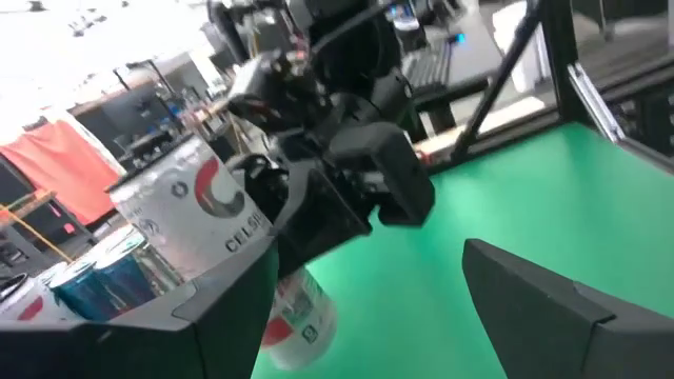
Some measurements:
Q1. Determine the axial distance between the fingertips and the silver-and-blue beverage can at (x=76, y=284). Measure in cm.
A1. ~14.1 centimetres

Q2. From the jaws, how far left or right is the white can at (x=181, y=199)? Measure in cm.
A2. 8.8 centimetres to the left

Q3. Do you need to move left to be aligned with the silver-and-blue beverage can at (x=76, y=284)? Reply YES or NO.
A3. YES

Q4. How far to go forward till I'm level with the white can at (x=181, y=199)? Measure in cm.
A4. ~6.0 centimetres

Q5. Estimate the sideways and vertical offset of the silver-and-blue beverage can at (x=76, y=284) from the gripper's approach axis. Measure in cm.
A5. 23.1 centimetres to the left and 11.3 centimetres down

